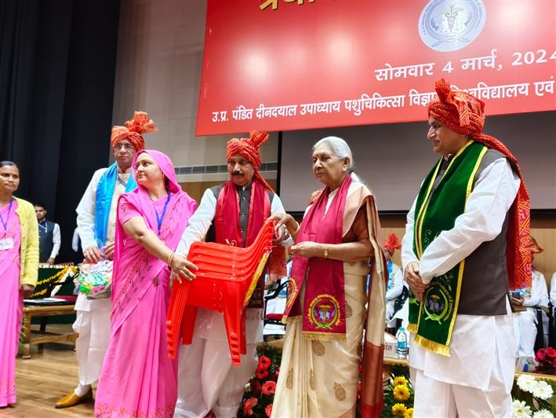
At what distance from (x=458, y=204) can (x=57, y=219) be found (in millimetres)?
7619

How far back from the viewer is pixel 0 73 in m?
7.59

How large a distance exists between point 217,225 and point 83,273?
0.84m

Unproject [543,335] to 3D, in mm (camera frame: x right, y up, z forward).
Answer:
(2800, -1338, 5555)

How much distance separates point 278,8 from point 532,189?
3578 millimetres

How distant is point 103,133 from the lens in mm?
8781

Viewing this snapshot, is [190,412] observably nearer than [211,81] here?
Yes

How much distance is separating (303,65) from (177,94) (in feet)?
10.1

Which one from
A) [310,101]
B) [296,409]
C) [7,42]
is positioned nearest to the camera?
[296,409]

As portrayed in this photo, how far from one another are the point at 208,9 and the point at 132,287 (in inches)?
203

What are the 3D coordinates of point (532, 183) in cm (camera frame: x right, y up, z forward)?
(275, 28, 568)

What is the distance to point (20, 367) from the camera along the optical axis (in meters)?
4.45

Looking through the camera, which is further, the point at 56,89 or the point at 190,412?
the point at 56,89

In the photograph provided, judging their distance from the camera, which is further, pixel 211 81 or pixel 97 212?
pixel 211 81

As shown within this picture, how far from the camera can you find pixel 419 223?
2100mm

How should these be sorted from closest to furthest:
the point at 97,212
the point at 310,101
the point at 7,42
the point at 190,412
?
the point at 190,412
the point at 97,212
the point at 310,101
the point at 7,42

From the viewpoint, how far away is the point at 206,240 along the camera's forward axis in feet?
9.64

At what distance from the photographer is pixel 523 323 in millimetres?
5422

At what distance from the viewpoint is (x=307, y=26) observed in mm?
6062

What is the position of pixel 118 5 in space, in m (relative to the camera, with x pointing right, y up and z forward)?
(-2.70, 3.45, 8.92)

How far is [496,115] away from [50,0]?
21.9ft

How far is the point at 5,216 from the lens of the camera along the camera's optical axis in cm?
336

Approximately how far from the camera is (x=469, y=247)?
1.85 metres
